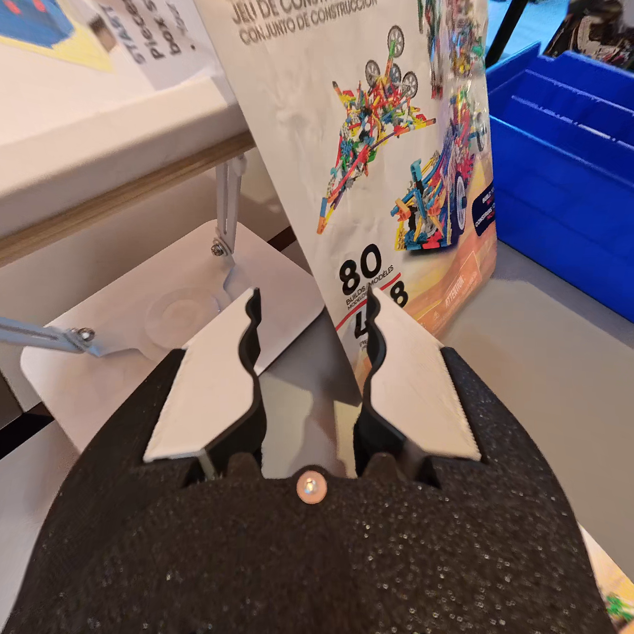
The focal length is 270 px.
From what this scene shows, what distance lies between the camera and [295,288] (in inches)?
10.27

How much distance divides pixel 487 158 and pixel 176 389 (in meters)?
0.261

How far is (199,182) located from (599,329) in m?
0.463

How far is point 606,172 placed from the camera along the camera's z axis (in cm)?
20.3

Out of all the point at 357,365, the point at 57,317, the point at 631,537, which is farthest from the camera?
the point at 57,317

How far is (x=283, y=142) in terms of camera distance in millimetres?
99

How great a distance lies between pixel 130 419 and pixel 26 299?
285mm

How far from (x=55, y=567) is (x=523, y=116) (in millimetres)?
560

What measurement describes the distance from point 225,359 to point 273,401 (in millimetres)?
140

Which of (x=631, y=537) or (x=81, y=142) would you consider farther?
(x=631, y=537)

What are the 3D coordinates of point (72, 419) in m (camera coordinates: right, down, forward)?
(-0.182, 0.076, 0.198)

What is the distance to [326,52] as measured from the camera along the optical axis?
0.332 feet

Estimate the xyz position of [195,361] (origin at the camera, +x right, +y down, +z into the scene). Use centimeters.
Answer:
(-3.9, 1.4, 8.6)

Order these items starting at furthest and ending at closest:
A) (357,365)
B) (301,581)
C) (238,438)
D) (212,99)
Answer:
(357,365), (212,99), (238,438), (301,581)

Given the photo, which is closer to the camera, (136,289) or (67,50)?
(67,50)

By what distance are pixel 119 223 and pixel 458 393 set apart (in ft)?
1.175

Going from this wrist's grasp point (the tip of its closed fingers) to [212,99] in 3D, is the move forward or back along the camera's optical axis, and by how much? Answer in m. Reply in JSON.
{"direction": "back", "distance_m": 0.065}

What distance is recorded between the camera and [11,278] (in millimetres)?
254

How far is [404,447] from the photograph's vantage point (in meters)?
0.064

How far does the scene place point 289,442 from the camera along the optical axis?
20.2 cm

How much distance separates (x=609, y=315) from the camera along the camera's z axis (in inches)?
10.60

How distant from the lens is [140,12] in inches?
3.56

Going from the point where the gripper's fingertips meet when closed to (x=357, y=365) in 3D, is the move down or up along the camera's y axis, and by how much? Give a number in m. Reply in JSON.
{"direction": "down", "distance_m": 0.044}

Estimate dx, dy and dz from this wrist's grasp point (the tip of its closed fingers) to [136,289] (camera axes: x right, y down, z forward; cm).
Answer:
(-17.0, -1.0, 9.8)

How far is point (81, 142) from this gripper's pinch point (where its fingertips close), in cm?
10.7

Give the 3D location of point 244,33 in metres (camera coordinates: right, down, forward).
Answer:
(-0.023, -0.089, 0.083)

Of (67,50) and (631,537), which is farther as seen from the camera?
(631,537)
